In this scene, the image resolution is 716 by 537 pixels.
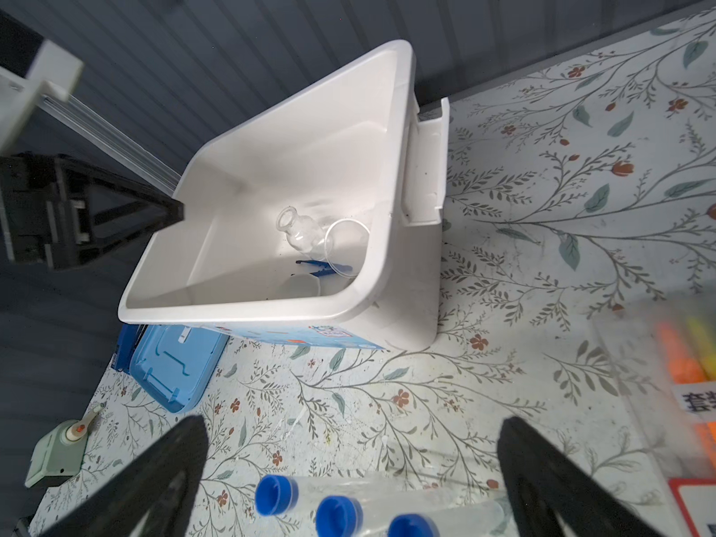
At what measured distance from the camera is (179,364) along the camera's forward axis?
1.659 feet

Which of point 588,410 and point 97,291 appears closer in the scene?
point 588,410

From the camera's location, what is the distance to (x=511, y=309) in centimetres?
28.1

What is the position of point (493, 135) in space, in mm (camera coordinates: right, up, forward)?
(169, 156, 375)

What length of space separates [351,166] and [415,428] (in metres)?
0.280

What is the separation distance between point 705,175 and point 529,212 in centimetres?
12.5

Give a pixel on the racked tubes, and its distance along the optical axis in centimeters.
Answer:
[339, 514], 13.5 centimeters

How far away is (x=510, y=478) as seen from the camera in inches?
3.67

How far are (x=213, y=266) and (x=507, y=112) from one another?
427mm

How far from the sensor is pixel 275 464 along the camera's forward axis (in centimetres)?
34.2

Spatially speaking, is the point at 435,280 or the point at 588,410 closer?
the point at 588,410

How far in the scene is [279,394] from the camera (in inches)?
14.99

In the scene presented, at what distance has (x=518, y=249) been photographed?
301 millimetres

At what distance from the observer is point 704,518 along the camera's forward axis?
171 mm

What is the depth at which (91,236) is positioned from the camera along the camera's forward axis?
0.206 m

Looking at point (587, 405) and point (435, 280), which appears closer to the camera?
point (587, 405)

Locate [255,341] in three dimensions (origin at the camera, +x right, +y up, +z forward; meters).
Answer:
(-0.151, -0.099, 0.442)

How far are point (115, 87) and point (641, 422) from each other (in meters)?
0.903
